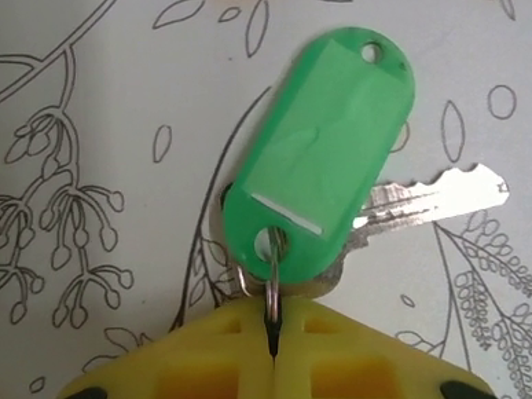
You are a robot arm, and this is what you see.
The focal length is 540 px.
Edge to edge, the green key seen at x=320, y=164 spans 2.3 cm.
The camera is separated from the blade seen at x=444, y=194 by 10.0 cm.
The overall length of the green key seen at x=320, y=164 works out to 4.9 cm.
